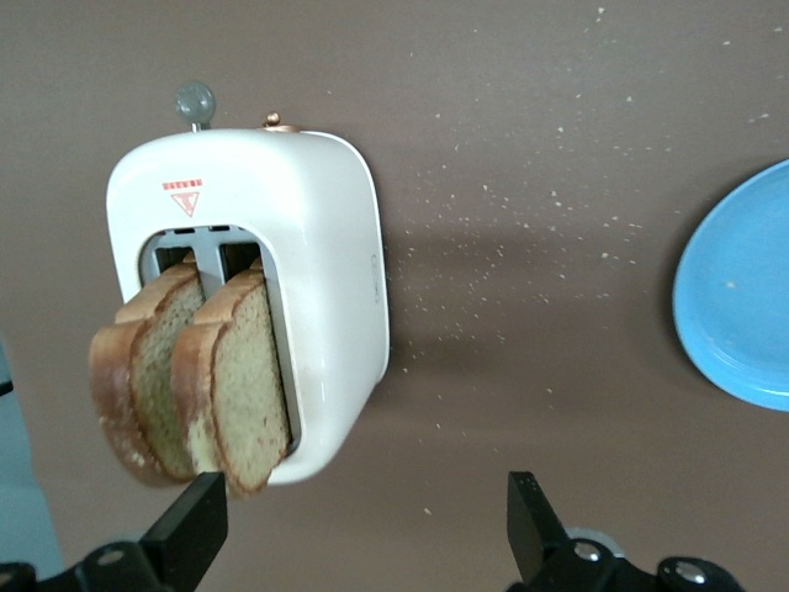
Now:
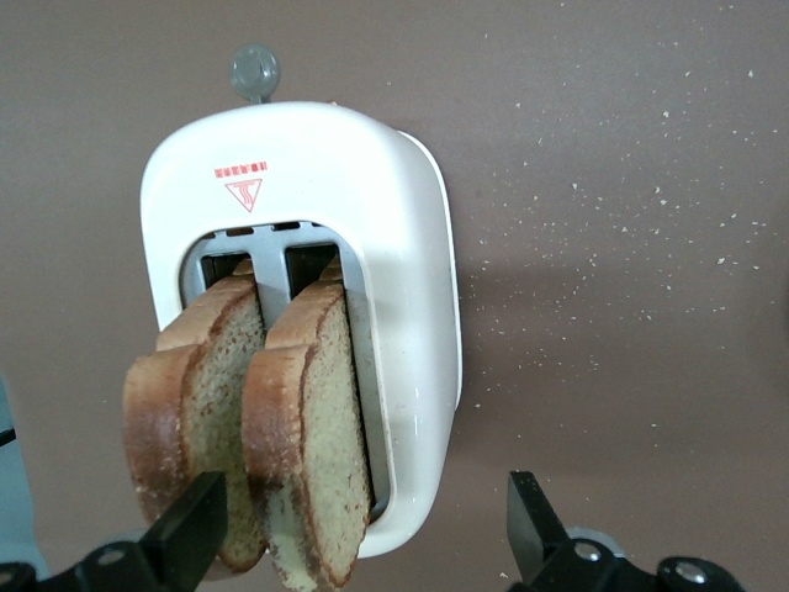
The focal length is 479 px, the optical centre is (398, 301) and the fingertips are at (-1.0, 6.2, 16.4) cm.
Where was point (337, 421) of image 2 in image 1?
[253, 377]
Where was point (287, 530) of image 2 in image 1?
[203, 449]
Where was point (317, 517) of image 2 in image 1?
[226, 442]
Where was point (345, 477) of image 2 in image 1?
[260, 419]
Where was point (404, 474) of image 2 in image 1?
[313, 418]
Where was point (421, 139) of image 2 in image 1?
[354, 143]
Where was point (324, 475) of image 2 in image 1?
[236, 414]
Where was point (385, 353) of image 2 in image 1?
[294, 327]
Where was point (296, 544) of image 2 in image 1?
[210, 458]
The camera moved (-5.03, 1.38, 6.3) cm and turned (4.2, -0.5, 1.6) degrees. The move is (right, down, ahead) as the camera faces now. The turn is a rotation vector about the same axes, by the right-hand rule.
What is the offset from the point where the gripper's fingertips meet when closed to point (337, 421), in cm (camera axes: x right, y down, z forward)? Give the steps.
Same point in image 1: (253, 377)
Lens distortion: small
With the camera's turn undone = (253, 377) rotated by (-4.2, 0.5, -1.6) degrees = (258, 417)
Parallax in x = 258 − 337 = -79 px
Pixels from centre = 258 − 398 = -140 px
Depth = (focal length × move right − pixels from centre × move ahead) / parallax = (479 × (-5.03) − (-140) × 6.3) / (-79) = (-2409.37 − (-882)) / (-79) = -1527.37 / (-79) = 19.3 cm
Right of the camera = (x − centre x) × depth / focal length = (337 − 398) × 19.3 / 479 = -2.5 cm
Down from the camera = (y − centre y) × depth / focal length = (421 − 301) × 19.3 / 479 = 4.8 cm
Offset = (right, down, depth) − fingertips = (-2.5, 4.8, 19.3) − (-1.0, 6.2, 16.4) = (-1.5, -1.4, 2.9) cm
If I closed now, would that point be between the fingertips? no
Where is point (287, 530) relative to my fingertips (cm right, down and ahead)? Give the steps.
Same point in image 1: (203, 449)
Lens distortion: small
With the camera's turn undone = (203, 449) rotated by (-4.2, 0.5, -1.6) degrees = (208, 493)
Parallax in x = 208 − 287 = -79 px
Pixels from centre = 208 − 398 = -190 px
Depth = (focal length × move right − pixels from centre × move ahead) / parallax = (479 × (-5.03) − (-190) × 6.3) / (-79) = (-2409.37 − (-1197)) / (-79) = -1212.37 / (-79) = 15.3 cm
Right of the camera = (x − centre x) × depth / focal length = (287 − 398) × 15.3 / 479 = -3.5 cm
Down from the camera = (y − centre y) × depth / focal length = (530 − 301) × 15.3 / 479 = 7.3 cm
Offset = (right, down, depth) − fingertips = (-3.5, 7.3, 15.3) − (-1.0, 6.2, 16.4) = (-2.5, 1.1, -1.1) cm
If I closed now, would that point be between the fingertips? maybe
